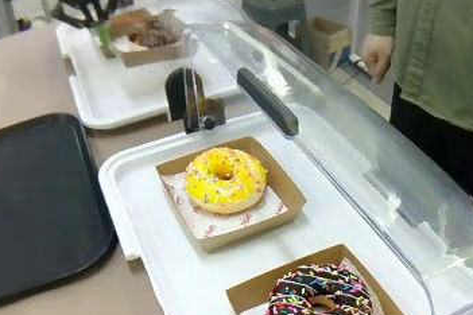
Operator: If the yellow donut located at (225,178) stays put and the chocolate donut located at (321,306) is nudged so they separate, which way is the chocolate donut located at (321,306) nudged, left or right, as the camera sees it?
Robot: Right.
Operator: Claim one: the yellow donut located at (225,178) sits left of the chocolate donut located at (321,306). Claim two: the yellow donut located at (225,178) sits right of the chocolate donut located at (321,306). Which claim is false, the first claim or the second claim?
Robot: The second claim.
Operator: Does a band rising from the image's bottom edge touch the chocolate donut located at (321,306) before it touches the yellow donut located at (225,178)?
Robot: Yes.
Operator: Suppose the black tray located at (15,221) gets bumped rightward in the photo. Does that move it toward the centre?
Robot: Yes.
